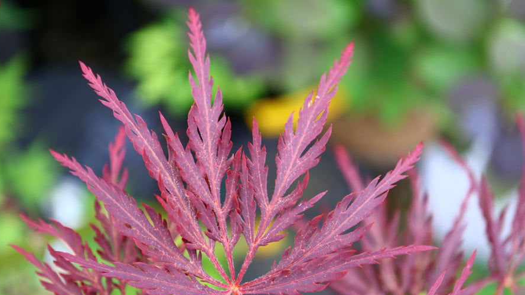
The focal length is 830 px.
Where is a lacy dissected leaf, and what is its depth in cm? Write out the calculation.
Position in the image: (232, 206)
Opposite edges: (52, 153), (424, 248)
Size in the image = √((424 − 52)² + (248 − 153)²) = 384 px
True size ≈ 9.0 cm
Depth = focal length × true size ÷ size in the image = 830 × 9.0 ÷ 384 = 19.5 cm
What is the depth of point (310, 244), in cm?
19.6
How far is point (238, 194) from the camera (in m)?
0.20
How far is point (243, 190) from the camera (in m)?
0.20
